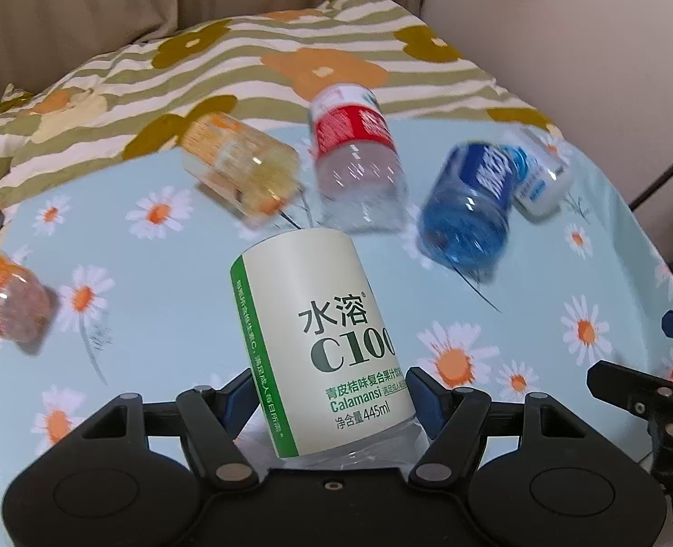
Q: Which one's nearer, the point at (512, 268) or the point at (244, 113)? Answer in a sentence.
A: The point at (512, 268) is in front.
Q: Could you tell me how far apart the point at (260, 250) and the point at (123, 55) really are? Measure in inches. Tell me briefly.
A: Roughly 47.2 inches.
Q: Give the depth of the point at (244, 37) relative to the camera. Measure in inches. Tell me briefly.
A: Maybe 28.5 inches.
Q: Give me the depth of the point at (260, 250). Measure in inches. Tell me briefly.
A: Approximately 4.9 inches.
